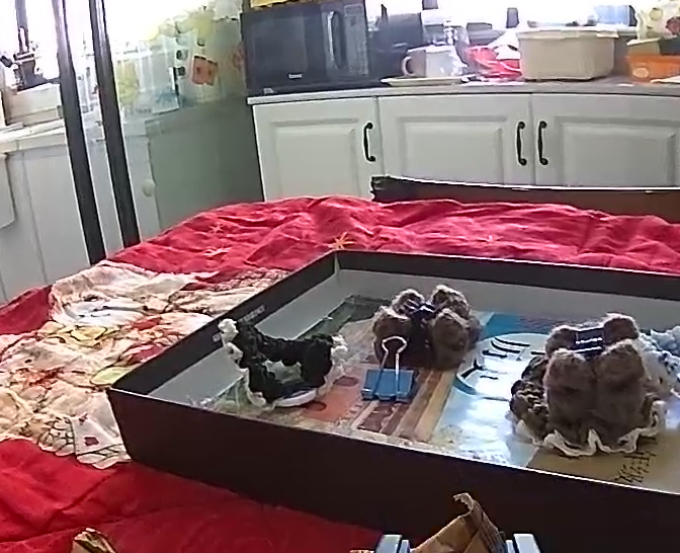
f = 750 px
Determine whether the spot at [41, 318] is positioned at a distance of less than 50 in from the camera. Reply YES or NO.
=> YES
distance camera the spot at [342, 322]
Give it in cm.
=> Estimated at 48.7 cm.
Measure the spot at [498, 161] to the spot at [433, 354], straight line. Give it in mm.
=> ~1620 mm
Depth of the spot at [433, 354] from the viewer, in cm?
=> Roughly 40.6 cm.
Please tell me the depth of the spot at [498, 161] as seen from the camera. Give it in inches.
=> Around 76.6 in.
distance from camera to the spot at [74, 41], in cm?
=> Close to 188.9 cm.
